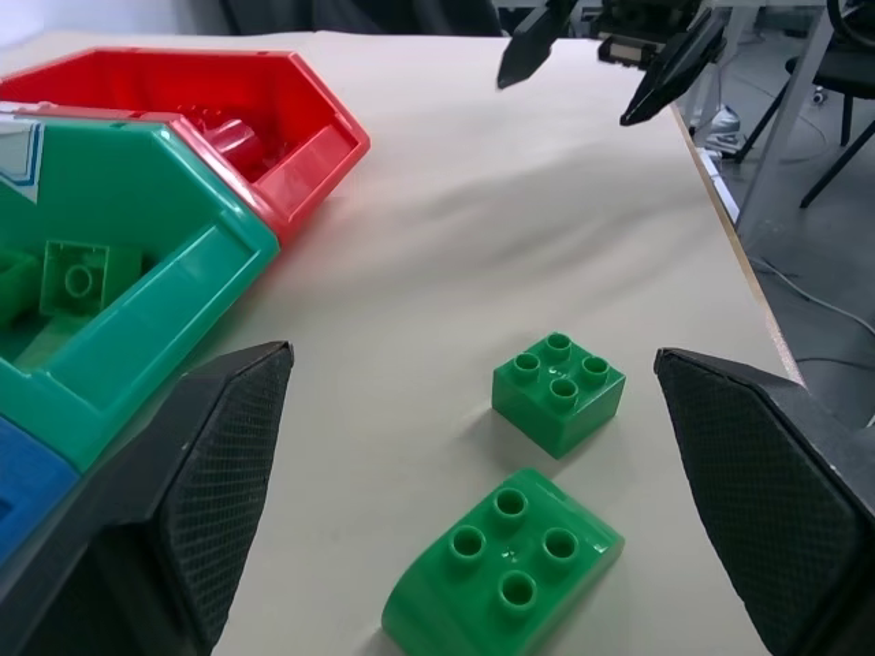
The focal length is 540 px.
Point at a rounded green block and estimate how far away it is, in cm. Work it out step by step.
Pixel: (505, 559)
Edges: (445, 533), (548, 627)
Apparent size = √((548 − 445)² + (627 − 533)²) = 139 px
Actual size ≈ 3.1 cm
Distance = focal length × actual size / apparent size = 540 × 3.1 / 139 = 12.0 cm
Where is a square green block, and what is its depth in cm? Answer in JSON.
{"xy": [559, 395], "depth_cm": 17.9}
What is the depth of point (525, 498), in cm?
14.1
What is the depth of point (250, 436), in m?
0.080
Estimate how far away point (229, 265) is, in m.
0.212
